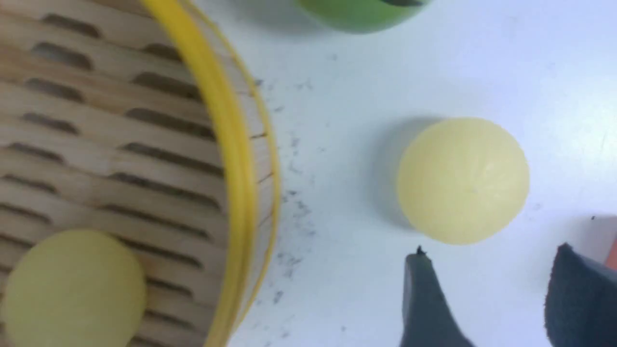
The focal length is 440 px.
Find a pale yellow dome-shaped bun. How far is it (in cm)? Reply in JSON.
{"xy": [463, 170], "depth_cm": 17.3}
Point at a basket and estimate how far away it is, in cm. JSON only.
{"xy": [140, 160], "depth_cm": 19.3}
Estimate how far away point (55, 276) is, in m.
0.164
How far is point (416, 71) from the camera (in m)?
0.207
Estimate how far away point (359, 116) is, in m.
0.211
